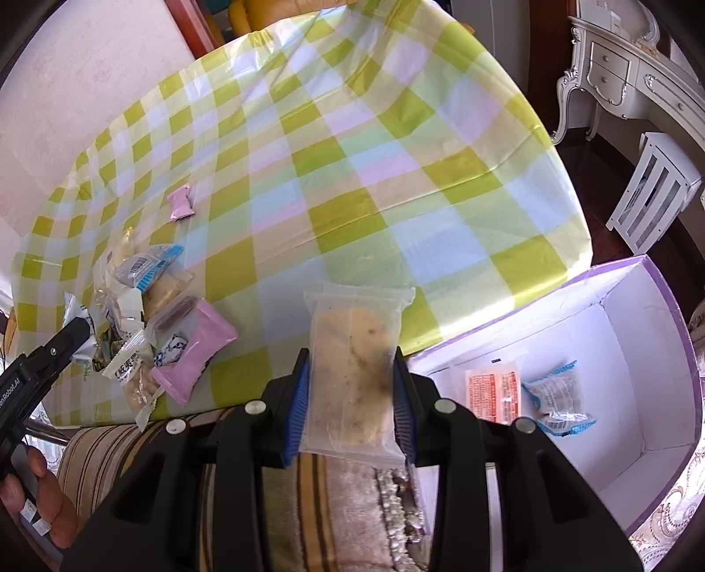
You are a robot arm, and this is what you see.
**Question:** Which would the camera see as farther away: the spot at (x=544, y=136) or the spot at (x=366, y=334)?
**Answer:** spot at (x=544, y=136)

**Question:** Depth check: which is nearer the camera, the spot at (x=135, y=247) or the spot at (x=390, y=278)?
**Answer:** spot at (x=390, y=278)

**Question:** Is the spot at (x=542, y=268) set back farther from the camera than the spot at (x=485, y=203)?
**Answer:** no

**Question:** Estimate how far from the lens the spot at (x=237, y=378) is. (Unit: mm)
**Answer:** 178

